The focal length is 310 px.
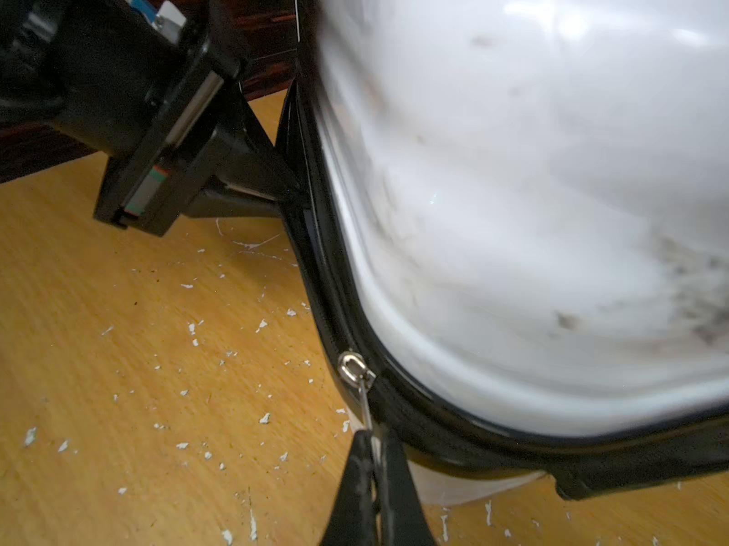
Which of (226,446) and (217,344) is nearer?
(226,446)

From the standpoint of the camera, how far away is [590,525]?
0.19 metres

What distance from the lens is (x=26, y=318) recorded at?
0.26 m

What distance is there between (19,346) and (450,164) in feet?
1.16

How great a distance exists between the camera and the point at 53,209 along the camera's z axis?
0.35 meters

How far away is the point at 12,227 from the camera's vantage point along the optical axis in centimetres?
32.8

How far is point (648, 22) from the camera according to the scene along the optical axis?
4.7 cm

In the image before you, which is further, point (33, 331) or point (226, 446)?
point (33, 331)

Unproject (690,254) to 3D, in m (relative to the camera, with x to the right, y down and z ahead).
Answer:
(0.058, -0.003, 0.055)

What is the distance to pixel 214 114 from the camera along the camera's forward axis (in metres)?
0.13

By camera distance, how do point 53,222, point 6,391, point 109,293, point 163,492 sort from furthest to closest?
point 53,222 → point 109,293 → point 6,391 → point 163,492

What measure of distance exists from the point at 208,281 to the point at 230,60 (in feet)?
0.71

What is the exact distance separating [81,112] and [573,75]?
6.49 inches

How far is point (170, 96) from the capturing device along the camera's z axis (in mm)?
123

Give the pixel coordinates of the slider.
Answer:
(352, 369)

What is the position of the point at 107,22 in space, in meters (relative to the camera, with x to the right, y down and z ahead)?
(-0.094, -0.085, 0.110)

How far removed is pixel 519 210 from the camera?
5.9cm

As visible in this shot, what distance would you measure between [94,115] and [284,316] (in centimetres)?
18.5
